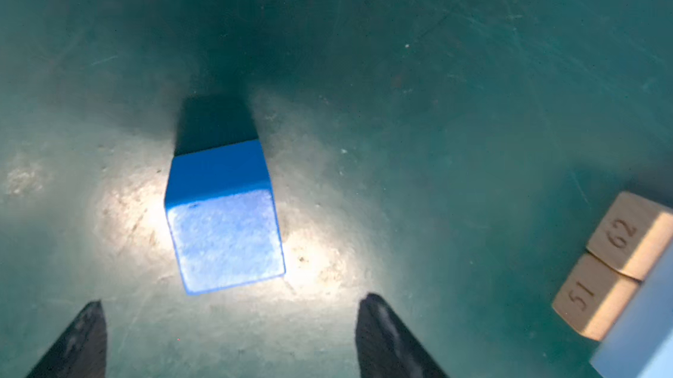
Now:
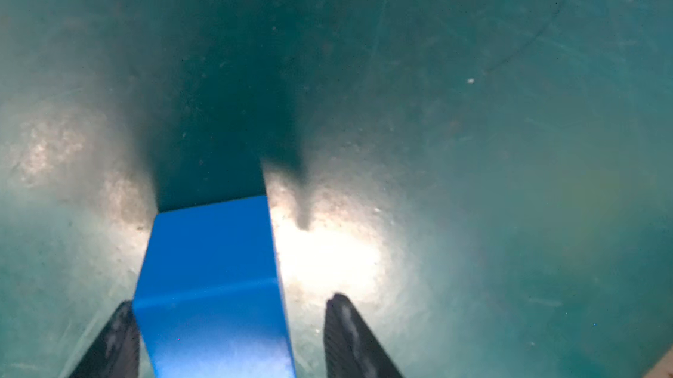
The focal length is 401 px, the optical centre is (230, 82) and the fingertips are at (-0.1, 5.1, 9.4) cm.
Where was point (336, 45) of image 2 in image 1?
[308, 20]
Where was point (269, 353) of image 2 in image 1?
[265, 242]
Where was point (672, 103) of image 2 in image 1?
[552, 62]
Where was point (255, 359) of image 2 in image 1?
[253, 247]
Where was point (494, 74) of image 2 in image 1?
[423, 40]
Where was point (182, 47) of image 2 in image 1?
[194, 23]
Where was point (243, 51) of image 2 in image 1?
[239, 25]
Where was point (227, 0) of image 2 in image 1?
out of view
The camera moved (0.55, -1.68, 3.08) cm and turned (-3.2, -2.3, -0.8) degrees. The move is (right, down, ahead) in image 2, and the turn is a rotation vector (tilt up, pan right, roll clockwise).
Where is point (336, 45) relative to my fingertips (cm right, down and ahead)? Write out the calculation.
Same point in image 1: (308, 20)
Lens distortion: small
Without the rotation = (308, 20) rotated by (3.2, 2.3, 0.8) degrees = (327, -3)
Disparity in y = -3 - 45 = -48 px
Pixels from centre = -3 - 82 = -85 px
Depth = (focal length · move down - pixels from centre · move ahead) / disparity = (401 · (-1.68) - (-85) · 3.08) / (-48) = (-673.68 - (-261.8)) / (-48) = -411.88 / (-48) = 8.6 cm
Right of the camera = (x - centre x) · depth / focal length = (336 - 230) · 8.6 / 401 = 2.3 cm
Down from the camera = (y - centre y) · depth / focal length = (45 - 82) · 8.6 / 401 = -0.8 cm
Offset = (right, down, depth) - fingertips = (2.3, -0.8, 8.6) - (-0.1, 5.1, 9.4) = (2.4, -5.9, -0.8) cm
Between the fingers? no
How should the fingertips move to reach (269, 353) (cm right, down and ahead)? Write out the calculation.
Same point in image 1: (265, 242)
Lens distortion: small
Without the rotation = (265, 242) rotated by (3.2, 2.3, 0.8) degrees = (278, 218)
Disparity in y = 218 - 353 = -135 px
Pixels from centre = 218 - 82 = 136 px
Depth = (focal length · move down - pixels from centre · move ahead) / disparity = (401 · (-1.68) - 136 · 3.08) / (-135) = (-673.68 - 418.88) / (-135) = -1092.56 / (-135) = 8.1 cm
Right of the camera ≈ 0.8 cm
Down from the camera ≈ 5.1 cm
Offset = (right, down, depth) - fingertips = (0.8, 5.1, 8.1) - (-0.1, 5.1, 9.4) = (0.9, 0.0, -1.3) cm
Between the fingers? yes
